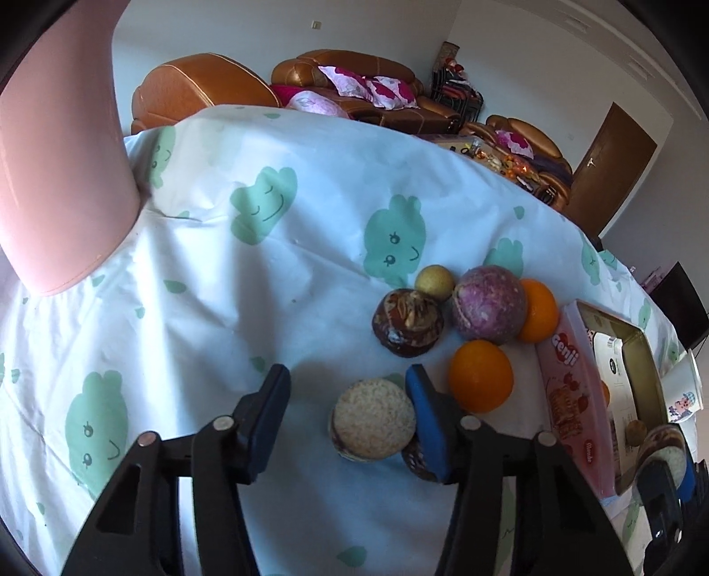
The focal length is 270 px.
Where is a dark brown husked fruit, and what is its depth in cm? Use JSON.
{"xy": [408, 328], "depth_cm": 13.5}
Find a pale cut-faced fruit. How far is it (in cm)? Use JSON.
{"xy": [373, 419], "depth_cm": 9.4}
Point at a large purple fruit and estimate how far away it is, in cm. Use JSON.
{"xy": [488, 304], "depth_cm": 13.3}
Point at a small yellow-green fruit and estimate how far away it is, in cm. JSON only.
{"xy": [435, 282], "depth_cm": 15.9}
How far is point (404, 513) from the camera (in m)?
0.095
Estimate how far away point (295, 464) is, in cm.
10.0
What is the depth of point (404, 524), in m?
0.091
